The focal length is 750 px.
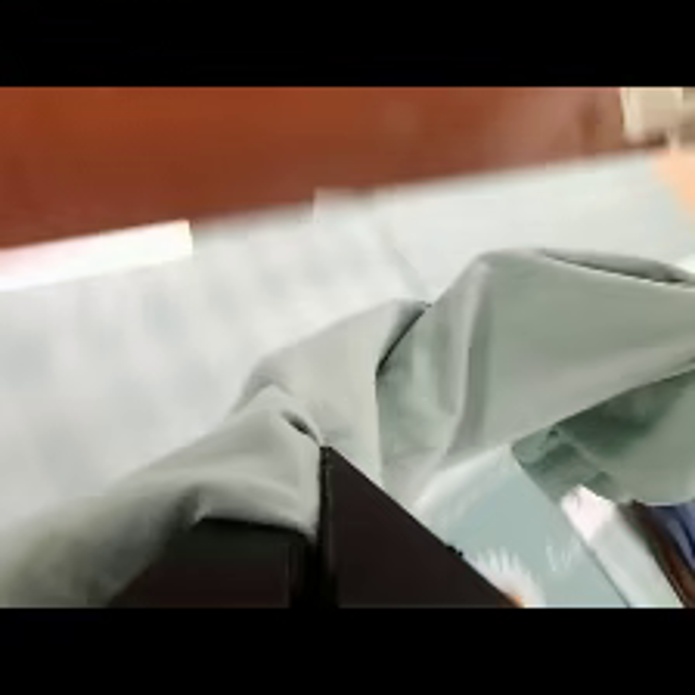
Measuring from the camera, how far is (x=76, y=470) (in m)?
0.652

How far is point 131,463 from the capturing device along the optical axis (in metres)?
0.674
